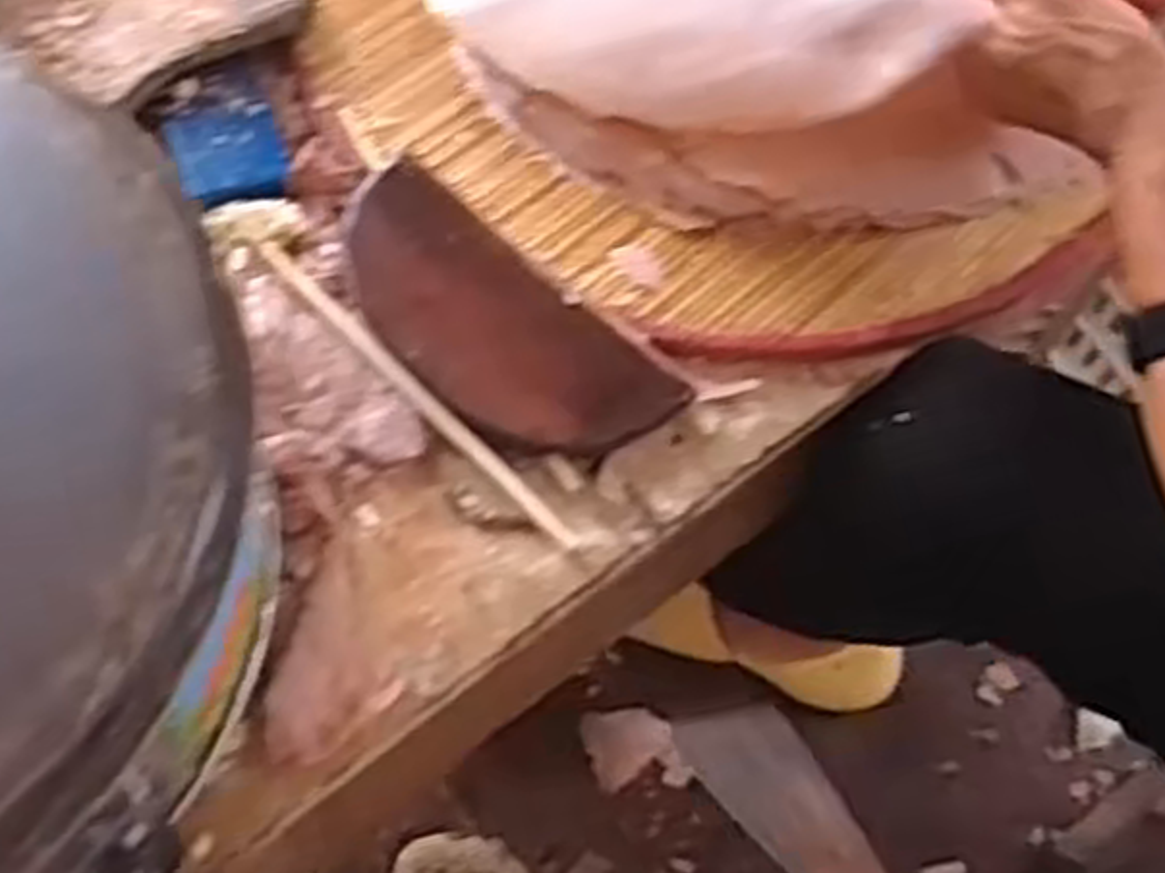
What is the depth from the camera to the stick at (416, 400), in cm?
66.1
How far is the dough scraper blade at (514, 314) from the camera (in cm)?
66.4
